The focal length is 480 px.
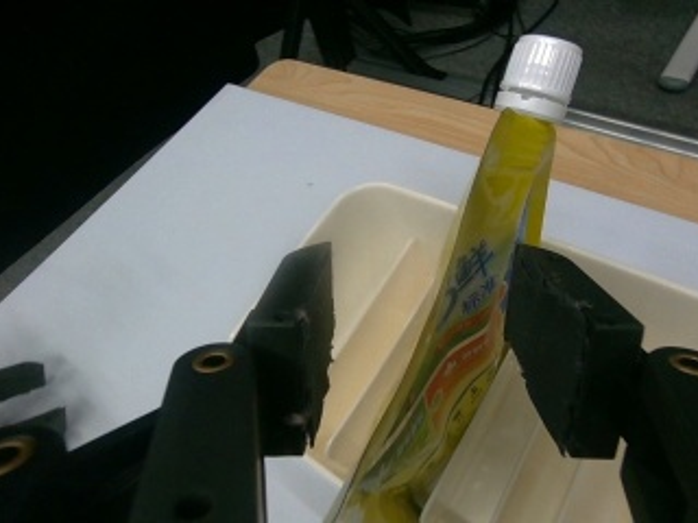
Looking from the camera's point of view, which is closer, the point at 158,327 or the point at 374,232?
the point at 374,232

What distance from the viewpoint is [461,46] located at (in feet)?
4.928

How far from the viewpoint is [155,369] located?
0.352 metres

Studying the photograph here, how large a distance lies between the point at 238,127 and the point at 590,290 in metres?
0.452

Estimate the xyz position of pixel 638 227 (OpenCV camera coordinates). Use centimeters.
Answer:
(20.0, -2.3, 31.6)

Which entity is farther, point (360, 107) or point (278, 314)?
point (360, 107)

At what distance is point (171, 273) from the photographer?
39.9 centimetres

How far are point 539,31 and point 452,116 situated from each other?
129.0 cm

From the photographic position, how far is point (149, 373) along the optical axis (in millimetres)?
352

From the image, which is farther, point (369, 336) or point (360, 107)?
point (360, 107)

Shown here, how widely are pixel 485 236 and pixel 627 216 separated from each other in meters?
0.236

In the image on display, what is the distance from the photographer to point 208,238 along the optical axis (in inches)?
16.17

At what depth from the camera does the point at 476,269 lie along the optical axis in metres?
0.150

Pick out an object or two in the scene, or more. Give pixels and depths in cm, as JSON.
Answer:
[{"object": "pouch", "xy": [470, 317], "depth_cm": 16.2}, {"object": "tray", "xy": [350, 208], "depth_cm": 27.8}]

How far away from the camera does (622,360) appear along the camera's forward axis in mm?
70

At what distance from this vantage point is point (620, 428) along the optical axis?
74 mm

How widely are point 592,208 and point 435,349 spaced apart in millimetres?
239

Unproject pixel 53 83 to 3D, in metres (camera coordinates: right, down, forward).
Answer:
(-0.570, -0.344, 0.943)
